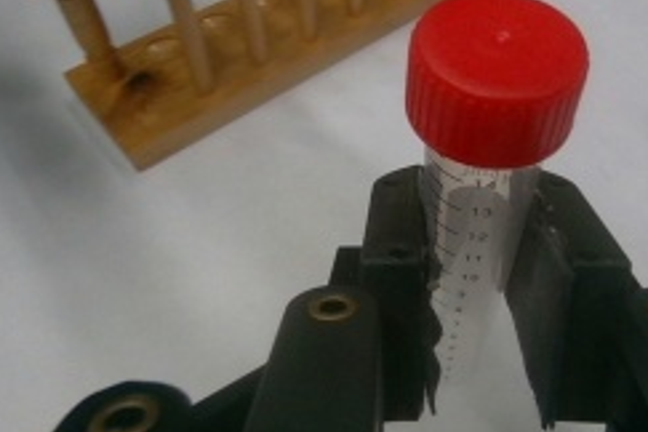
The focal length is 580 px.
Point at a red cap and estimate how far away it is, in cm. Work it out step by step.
Pixel: (497, 49)
Endpoints: (408, 74), (583, 85)
Apparent span = √((583 - 408)² + (85 - 74)²) = 175 px
Physical span ≈ 1.7 cm
Distance from the camera = focal length · physical span / apparent span = 580 · 1.7 / 175 = 5.6 cm
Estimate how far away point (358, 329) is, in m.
0.067
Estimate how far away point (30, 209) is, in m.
0.247
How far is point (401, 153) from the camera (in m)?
0.275
